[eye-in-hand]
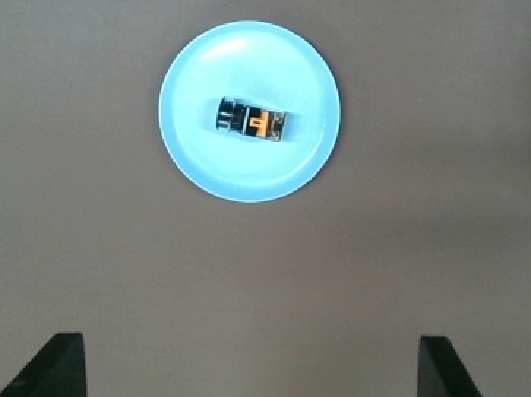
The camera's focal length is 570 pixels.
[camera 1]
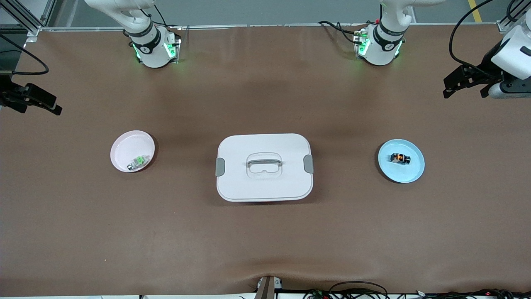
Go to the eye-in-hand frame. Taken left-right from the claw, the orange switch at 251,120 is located 2.6cm left.
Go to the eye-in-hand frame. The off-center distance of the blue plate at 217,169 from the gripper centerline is 6.5cm left.
